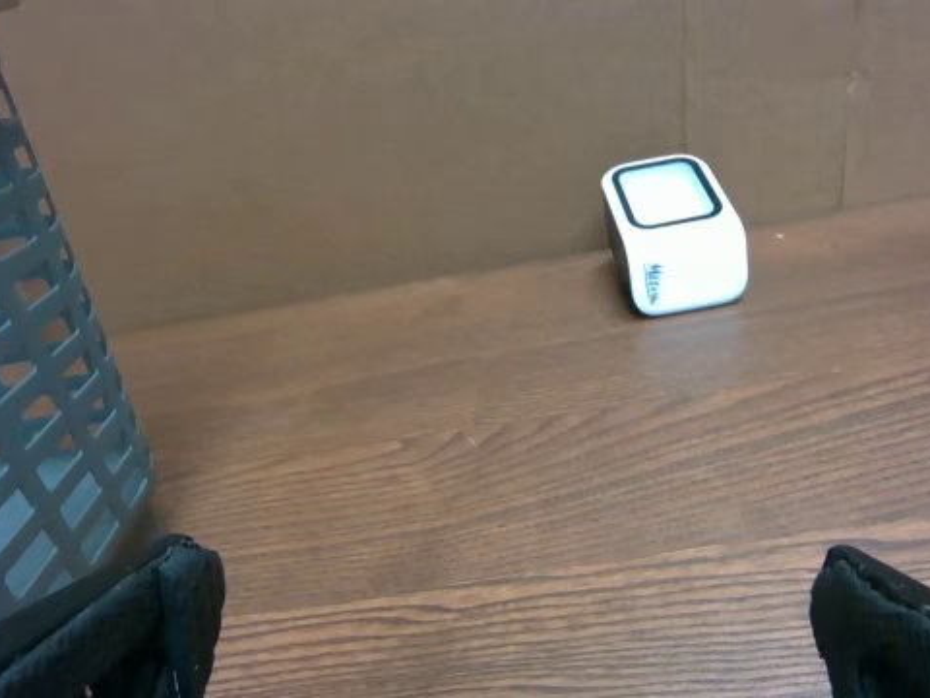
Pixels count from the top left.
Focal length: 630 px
is the grey basket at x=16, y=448 more right than the gripper fingers
Reply YES or NO. NO
What is the depth gap between the gripper fingertips and the grey basket, along the approach direction only (mm)? Number only. 135
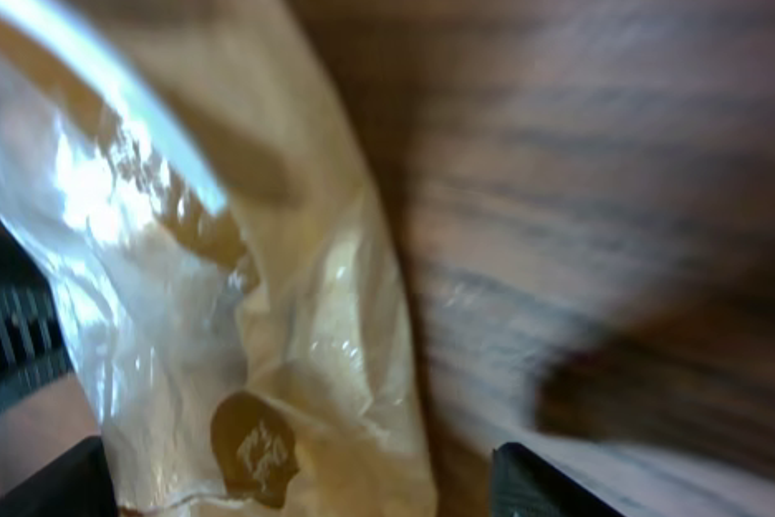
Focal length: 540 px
is the bag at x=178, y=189 more right than the gripper fingers
Reply YES or NO. NO
What is the depth gap between the gripper fingertips and the bag, along the approach direction only (mm)? Number only. 11
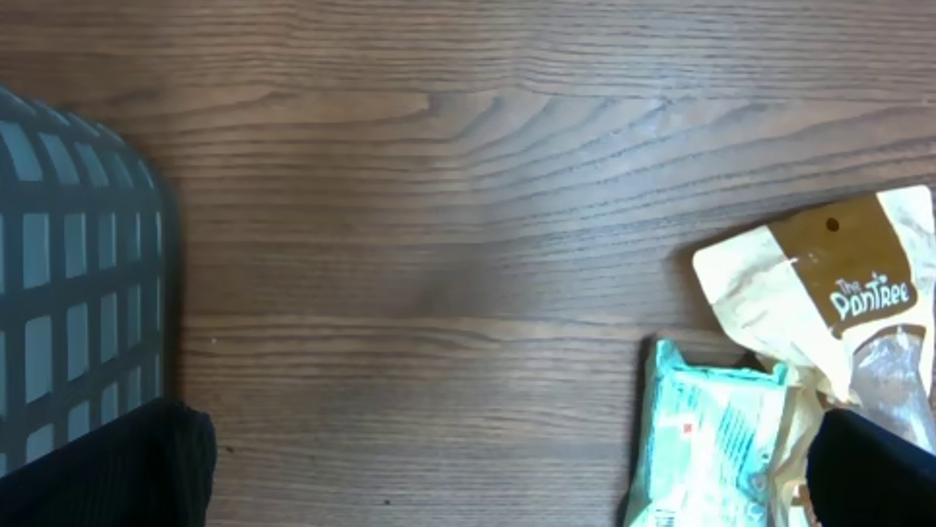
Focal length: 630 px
is the grey slotted plastic basket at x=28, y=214 more right than the gripper fingers
Reply YES or NO. NO
What is the depth gap between the gripper fingertips and the grey slotted plastic basket, along the approach direction only (mm)? Number only. 104
